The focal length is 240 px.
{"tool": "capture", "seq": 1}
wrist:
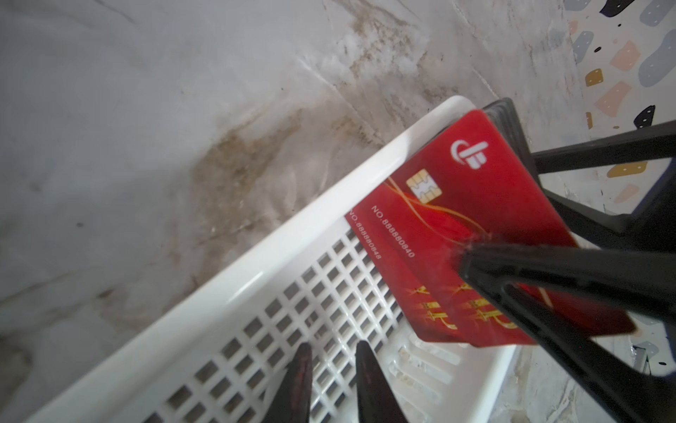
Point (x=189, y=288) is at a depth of 7.6 cm.
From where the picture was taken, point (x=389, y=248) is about 10.4 cm away.
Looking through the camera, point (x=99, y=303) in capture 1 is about 6.6 cm away.
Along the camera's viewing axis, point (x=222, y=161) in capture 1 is 8.6 cm out.
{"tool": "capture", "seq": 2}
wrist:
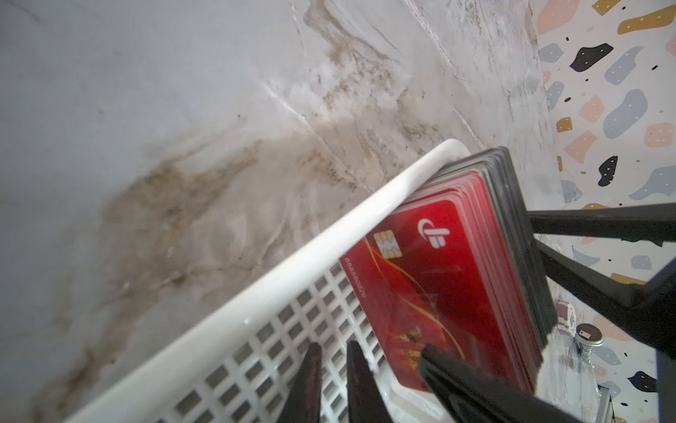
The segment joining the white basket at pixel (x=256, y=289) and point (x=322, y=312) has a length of 5.7 cm.
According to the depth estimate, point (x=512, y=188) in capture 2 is 9.3 cm from the camera.
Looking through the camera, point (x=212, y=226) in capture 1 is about 8.2 cm away.
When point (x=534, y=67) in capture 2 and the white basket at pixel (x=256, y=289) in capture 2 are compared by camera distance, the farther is point (x=534, y=67) in capture 2.
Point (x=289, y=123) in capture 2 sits 10.3 cm from the camera.
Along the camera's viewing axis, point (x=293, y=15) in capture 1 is 10.7 cm out.
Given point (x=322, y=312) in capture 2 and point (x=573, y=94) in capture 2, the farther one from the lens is point (x=573, y=94) in capture 2.
